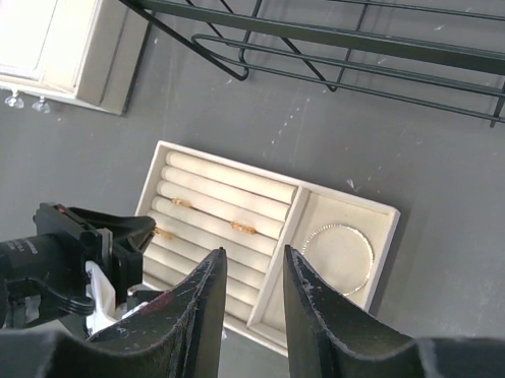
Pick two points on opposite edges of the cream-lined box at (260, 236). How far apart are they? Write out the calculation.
Real size ≈ 13.4 cm
Edge pixels: (234, 330), (279, 174)
Size in the image = √((279 − 234)² + (330 − 174)²) = 162 px
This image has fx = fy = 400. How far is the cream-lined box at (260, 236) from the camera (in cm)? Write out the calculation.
Depth = focal length × real size ÷ size in the image = 400 × 13.4 ÷ 162 = 33.1 cm
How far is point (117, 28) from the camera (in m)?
0.403
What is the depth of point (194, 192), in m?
0.374
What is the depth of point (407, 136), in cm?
31.6
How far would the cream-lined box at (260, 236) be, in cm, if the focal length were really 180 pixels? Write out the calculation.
Depth = focal length × real size ÷ size in the image = 180 × 13.4 ÷ 162 = 14.9 cm
